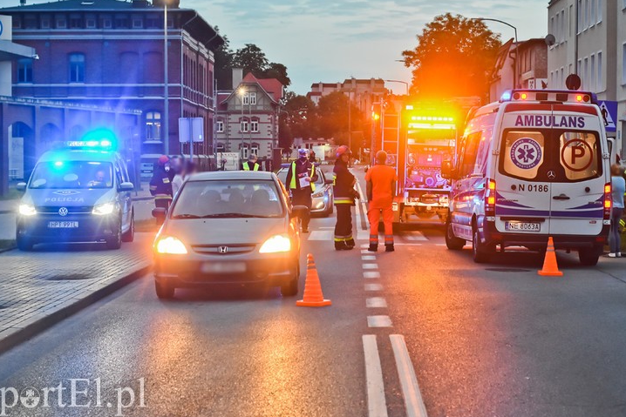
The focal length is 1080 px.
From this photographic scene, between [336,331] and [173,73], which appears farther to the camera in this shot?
[173,73]

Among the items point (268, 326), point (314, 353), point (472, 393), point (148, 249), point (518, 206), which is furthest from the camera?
point (148, 249)

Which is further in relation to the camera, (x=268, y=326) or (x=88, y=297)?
(x=88, y=297)

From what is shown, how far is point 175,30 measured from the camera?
7469 centimetres

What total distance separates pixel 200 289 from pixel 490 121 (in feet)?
20.2

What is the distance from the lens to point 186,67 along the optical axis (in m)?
76.8

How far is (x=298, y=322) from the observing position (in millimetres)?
11083

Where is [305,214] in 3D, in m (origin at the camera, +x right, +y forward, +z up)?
(-0.10, 14.45, -0.08)

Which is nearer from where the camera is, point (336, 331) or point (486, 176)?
point (336, 331)

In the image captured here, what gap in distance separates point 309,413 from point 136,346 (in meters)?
3.26

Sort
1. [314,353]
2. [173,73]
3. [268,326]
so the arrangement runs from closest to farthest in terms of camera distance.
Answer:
1. [314,353]
2. [268,326]
3. [173,73]

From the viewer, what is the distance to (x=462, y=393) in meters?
7.52

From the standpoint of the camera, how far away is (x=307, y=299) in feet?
40.8

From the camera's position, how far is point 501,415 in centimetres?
686

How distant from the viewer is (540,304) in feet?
41.1

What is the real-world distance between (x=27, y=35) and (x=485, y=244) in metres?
64.5

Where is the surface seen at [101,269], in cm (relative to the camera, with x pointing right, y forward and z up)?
(-318, 1629, -92)

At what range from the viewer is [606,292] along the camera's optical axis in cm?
1375

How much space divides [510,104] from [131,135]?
141 ft

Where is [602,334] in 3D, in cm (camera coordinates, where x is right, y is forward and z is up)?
(273, 1016, -119)

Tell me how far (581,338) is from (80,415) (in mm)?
4945

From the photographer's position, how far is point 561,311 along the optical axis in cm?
1190

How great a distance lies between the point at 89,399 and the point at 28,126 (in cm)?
4504
